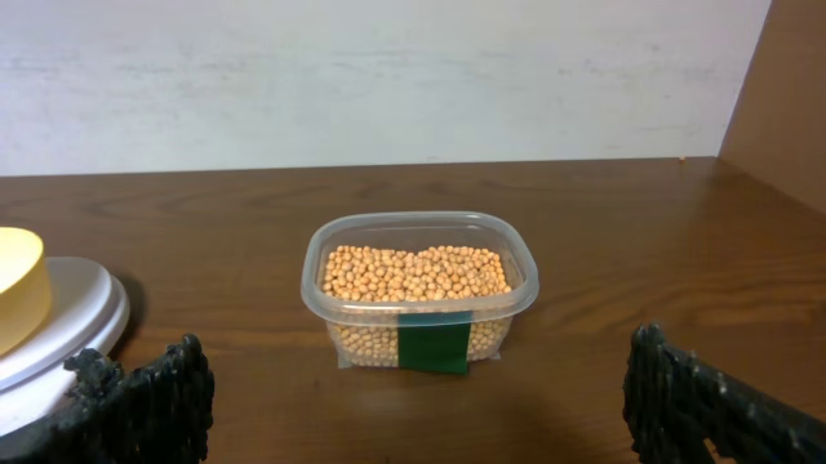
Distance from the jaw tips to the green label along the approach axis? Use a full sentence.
The fingertips would draw even with the green label after a forward move of 5.8 inches.
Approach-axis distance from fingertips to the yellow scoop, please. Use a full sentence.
Along the tool axis, the yellow scoop sits beyond the tool tip by 5.8 inches.
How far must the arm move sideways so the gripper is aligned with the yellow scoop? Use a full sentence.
The lateral offset of the yellow scoop from the gripper fingertips is 9.4 inches to the left.
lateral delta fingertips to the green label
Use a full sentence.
The lateral offset of the green label from the gripper fingertips is 0.5 inches to the right.
